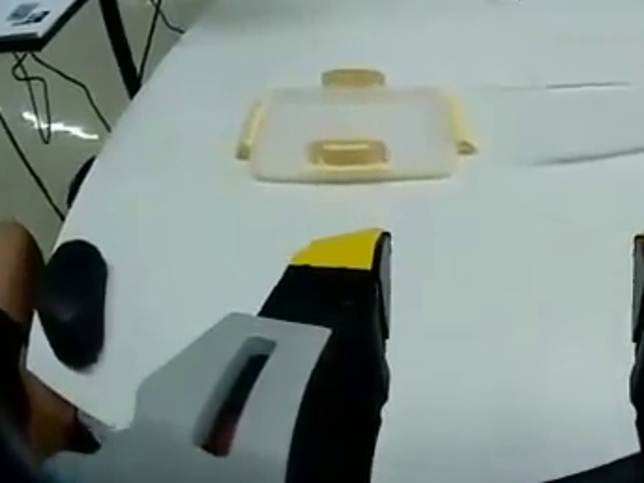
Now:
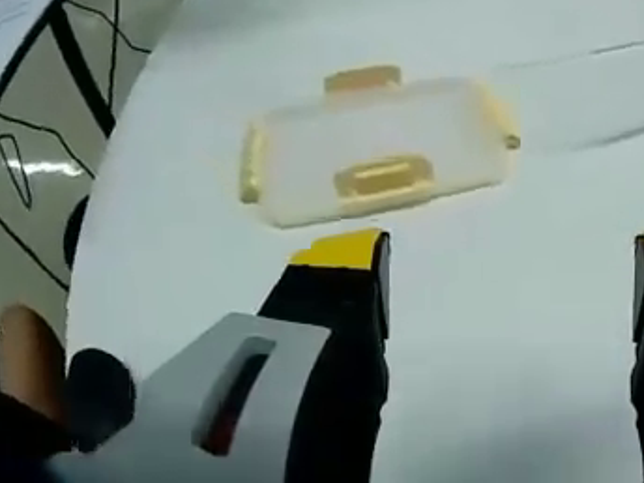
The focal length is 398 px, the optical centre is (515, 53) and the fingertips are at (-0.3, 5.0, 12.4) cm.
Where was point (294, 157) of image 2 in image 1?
[284, 129]
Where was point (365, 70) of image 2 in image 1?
[356, 71]
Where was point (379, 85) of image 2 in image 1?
[367, 85]
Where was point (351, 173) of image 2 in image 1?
[321, 144]
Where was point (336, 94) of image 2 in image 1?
[332, 87]
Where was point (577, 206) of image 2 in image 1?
[512, 209]
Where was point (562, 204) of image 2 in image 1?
[498, 205]
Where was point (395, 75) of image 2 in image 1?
[380, 79]
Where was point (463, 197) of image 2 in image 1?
[415, 184]
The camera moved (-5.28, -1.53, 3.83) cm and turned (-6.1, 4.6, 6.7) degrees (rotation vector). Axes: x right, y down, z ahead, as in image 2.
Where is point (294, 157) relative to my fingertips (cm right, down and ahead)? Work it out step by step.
Match in image 1: (284, 129)
Lens distortion: too large to triangulate
Depth ≈ 24.9 cm
Right of the camera ≈ -16.0 cm
Down from the camera ≈ 7.6 cm
Offset = (right, down, depth) − fingertips = (-16.0, 7.6, 24.9) − (-0.3, 5.0, 12.4) = (-15.7, 2.6, 12.5) cm
Between the fingers? no
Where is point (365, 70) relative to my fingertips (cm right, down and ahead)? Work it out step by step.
Match in image 1: (356, 71)
Lens distortion: too large to triangulate
Depth ≈ 28.8 cm
Right of the camera ≈ -11.4 cm
Down from the camera ≈ 1.3 cm
Offset = (right, down, depth) − fingertips = (-11.4, 1.3, 28.8) − (-0.3, 5.0, 12.4) = (-11.1, -3.7, 16.4) cm
Between the fingers? no
